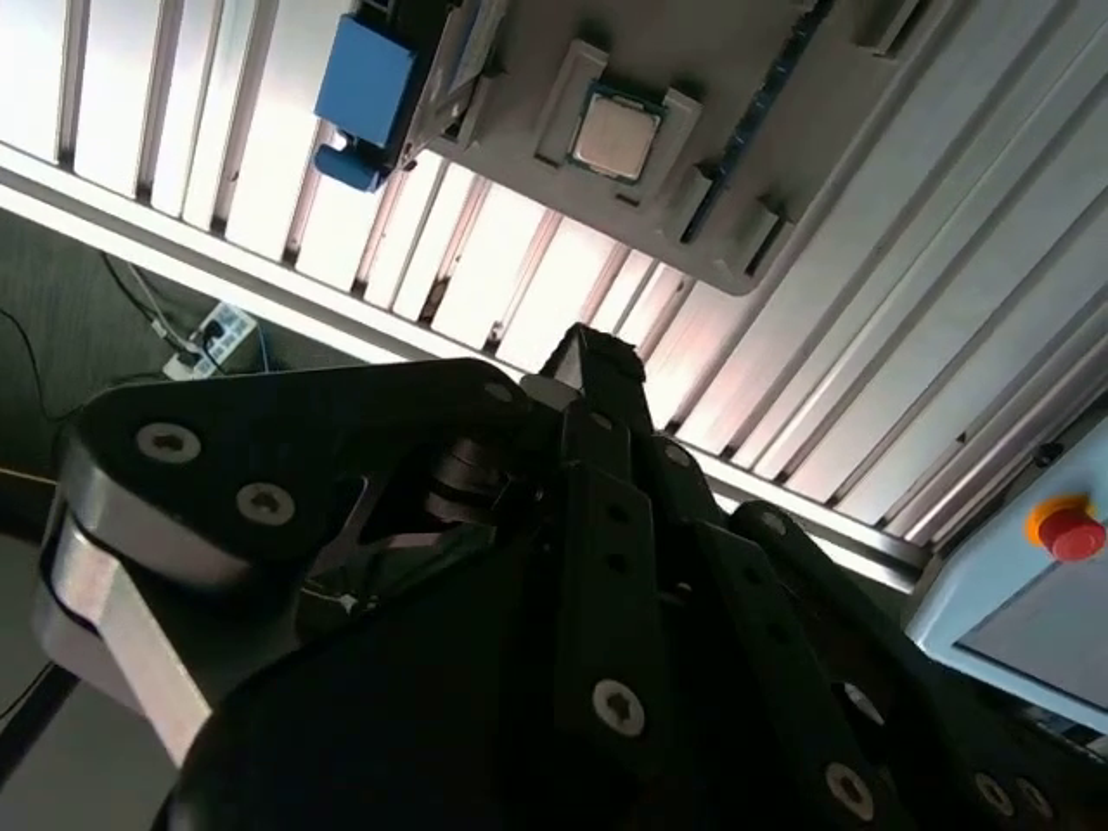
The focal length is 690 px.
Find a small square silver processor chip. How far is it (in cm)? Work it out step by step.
Location: (617, 130)
Opposite edges: (580, 124), (648, 148)
Size in pixels = √((648 − 580)² + (148 − 124)²) = 72 px
Real size ≈ 3.3 cm
Distance = focal length × real size / size in pixels = 690 × 3.3 / 72 = 31.6 cm
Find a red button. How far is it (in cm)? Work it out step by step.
Location: (1070, 535)
Opposite edges: (1052, 555), (1090, 517)
Size in pixels = √((1090 − 1052)² + (555 − 517)²) = 54 px
Real size ≈ 2.8 cm
Distance = focal length × real size / size in pixels = 690 × 2.8 / 54 = 35.8 cm
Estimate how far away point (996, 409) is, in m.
0.40
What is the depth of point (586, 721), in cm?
6.1
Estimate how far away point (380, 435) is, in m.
0.09
